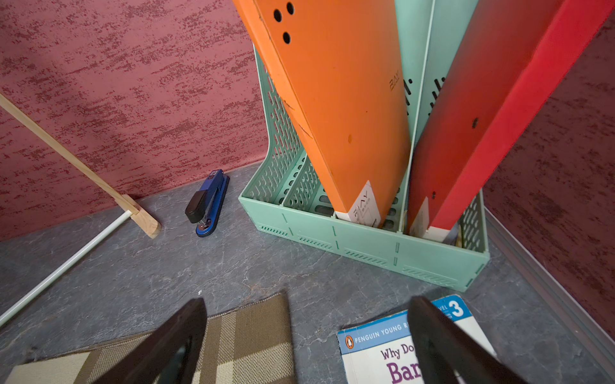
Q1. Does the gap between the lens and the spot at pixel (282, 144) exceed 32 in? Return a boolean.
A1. False

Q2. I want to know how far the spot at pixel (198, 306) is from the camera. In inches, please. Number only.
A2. 3.5

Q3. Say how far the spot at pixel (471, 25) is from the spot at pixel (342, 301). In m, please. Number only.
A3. 0.349

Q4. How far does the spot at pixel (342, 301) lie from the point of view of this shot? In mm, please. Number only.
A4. 299

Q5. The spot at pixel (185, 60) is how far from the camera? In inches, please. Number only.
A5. 16.3

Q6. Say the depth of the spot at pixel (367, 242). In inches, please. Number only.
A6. 10.9

